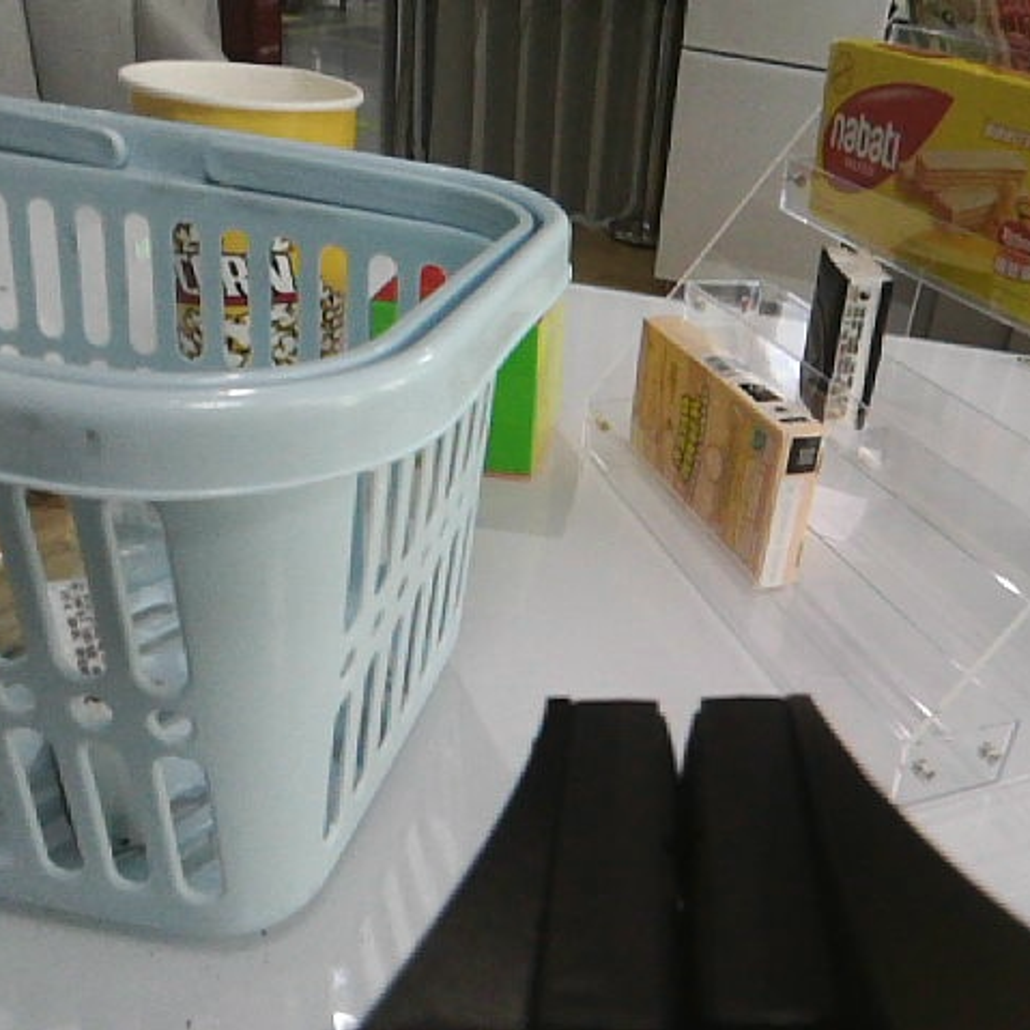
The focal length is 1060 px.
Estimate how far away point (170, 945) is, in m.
0.31
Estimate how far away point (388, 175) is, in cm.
38.5
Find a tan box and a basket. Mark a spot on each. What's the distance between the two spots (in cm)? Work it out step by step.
Tan box: pixel (719, 441), depth ≈ 52.3 cm
Basket: pixel (259, 409), depth ≈ 20.0 cm
Gap in the image plane ≈ 10.5 cm
Depth gap = 52.3 - 20.0 = 32.3 cm
Total distance = sqrt(gap in the image plane^2 + depth gap^2) = sqrt(10.5^2 + 32.3^2) = 34.0 cm
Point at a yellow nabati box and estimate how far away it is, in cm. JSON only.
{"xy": [990, 162], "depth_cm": 46.2}
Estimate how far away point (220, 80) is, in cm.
57.8
